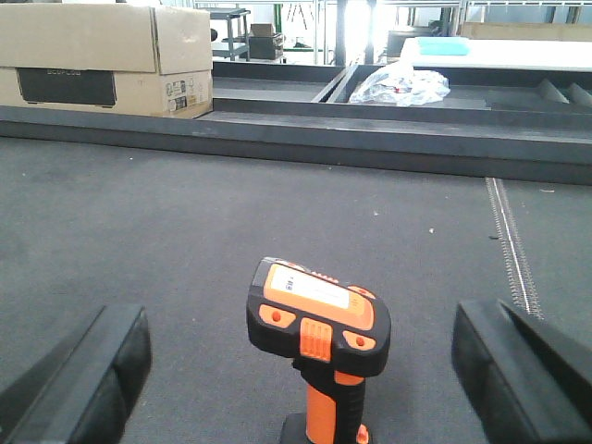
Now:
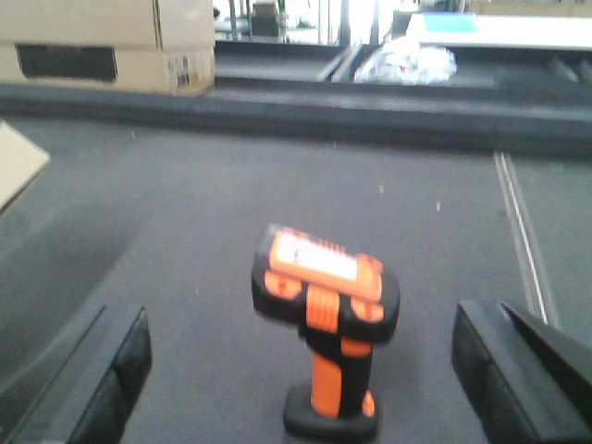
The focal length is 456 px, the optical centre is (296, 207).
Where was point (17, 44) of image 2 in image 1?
[17, 68]
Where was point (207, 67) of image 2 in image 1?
[205, 89]
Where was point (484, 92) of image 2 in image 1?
[476, 115]
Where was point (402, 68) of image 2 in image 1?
[397, 90]
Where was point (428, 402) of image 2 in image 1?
[422, 431]
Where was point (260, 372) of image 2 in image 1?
[256, 400]
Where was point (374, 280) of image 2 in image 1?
[366, 310]
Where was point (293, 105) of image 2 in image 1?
[289, 129]
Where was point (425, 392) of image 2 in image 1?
[418, 420]
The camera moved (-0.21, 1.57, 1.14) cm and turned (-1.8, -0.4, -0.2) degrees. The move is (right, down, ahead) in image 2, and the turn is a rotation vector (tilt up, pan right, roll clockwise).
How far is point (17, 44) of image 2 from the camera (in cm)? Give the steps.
Match in image 1: (17, 68)
Lens distortion: small
With the camera's turn undone = (17, 68) rotated by (1.8, 0.4, 0.2) degrees = (19, 52)
Shift in y = 52 - 44 = 8 px, too small to triangulate
Depth ≈ 105.4 cm
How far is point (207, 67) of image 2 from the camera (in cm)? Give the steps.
Match in image 1: (205, 89)
Lens distortion: small
With the camera's turn undone = (205, 89) rotated by (1.8, 0.4, 0.2) degrees = (208, 73)
Shift in y = 73 - 67 = 6 px, too small to triangulate
Depth ≈ 121.6 cm
